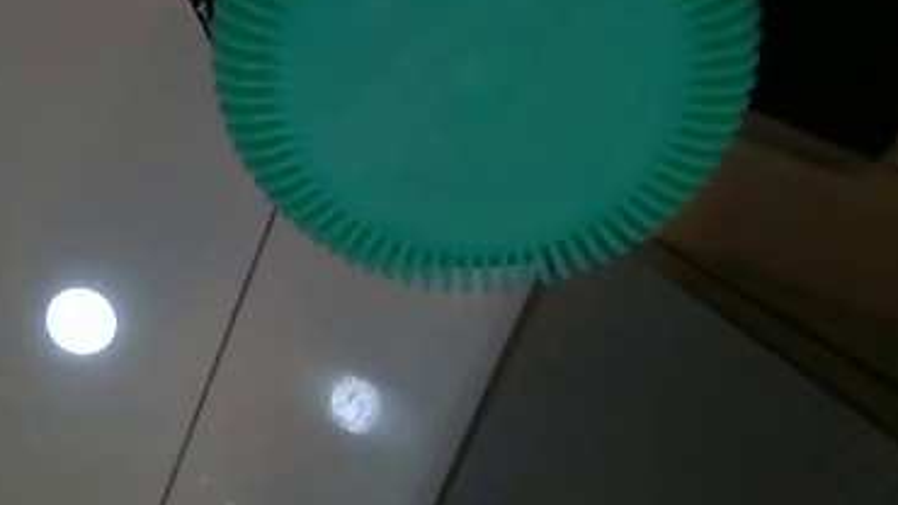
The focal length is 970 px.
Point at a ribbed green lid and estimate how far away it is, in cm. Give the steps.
Pixel: (486, 18)
Endpoints: (217, 19), (756, 19)
Span in pixels = 756 - 217 = 539 px
Physical span ~ 3.6 cm
Distance = focal length * physical span / span in pixels = 970 * 3.6 / 539 = 6.5 cm
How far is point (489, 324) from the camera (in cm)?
67.0
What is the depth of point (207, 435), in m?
0.666
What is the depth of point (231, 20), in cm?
6.5
